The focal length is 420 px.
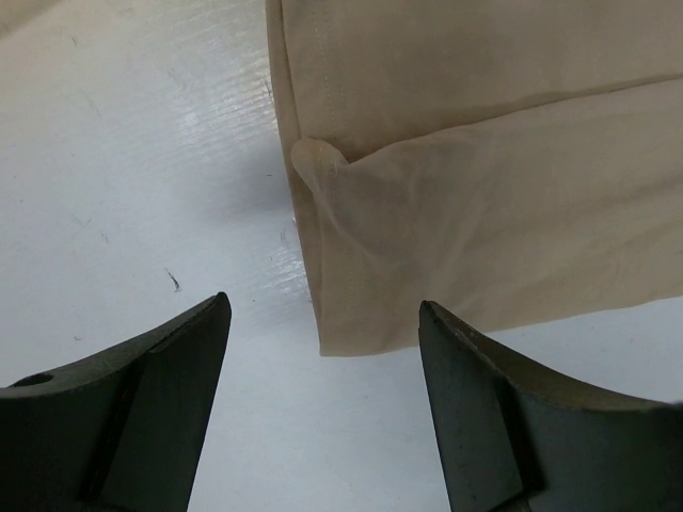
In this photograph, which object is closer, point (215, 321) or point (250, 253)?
point (215, 321)

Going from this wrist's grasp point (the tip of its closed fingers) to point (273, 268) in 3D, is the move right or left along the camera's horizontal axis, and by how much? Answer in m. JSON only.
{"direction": "left", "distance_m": 0.029}

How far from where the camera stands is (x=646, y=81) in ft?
0.606

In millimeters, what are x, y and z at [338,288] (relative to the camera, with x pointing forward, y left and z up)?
(206, 1, -15)

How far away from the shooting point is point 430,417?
10.03 inches

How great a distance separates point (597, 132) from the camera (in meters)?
0.188

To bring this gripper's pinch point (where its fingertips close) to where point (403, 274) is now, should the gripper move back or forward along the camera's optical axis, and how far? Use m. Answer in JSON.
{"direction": "forward", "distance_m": 0.055}

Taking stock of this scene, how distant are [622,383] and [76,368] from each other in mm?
279

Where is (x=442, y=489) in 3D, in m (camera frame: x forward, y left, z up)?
(0.278, -0.069, -0.154)

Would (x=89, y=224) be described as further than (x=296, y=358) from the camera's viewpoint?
No

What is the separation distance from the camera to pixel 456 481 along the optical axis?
10.3 centimetres

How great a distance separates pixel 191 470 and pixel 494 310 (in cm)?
16.4

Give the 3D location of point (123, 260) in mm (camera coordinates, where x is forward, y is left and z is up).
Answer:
(216, 113, -1)

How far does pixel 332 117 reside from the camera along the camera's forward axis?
0.612 feet

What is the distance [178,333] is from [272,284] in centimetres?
11.6

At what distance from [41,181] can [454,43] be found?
0.666 ft

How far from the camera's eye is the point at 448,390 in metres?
0.110

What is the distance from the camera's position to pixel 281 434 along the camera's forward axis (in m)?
0.260

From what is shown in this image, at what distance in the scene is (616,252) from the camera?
0.210m

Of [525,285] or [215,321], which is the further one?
[525,285]

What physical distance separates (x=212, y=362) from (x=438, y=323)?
2.79 inches

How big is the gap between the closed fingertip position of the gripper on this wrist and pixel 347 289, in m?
0.058

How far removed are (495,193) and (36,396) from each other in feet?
0.618

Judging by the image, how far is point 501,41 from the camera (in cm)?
17.7

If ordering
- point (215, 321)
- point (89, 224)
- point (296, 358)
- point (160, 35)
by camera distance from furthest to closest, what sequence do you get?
point (296, 358) > point (89, 224) > point (160, 35) > point (215, 321)

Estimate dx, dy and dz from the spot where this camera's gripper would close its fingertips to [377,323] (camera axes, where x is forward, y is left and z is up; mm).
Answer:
(61, -25, -15)

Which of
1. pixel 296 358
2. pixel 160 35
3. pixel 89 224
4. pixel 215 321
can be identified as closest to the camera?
pixel 215 321
